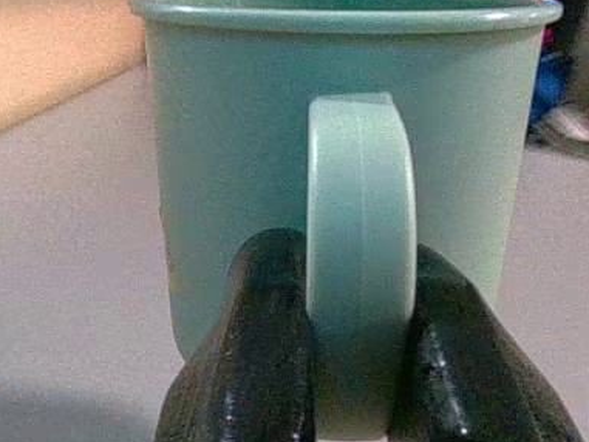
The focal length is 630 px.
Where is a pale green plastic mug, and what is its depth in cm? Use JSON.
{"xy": [343, 164], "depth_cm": 7.5}
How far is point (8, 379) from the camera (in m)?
0.211
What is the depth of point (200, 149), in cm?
11.0
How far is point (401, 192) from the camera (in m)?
0.073
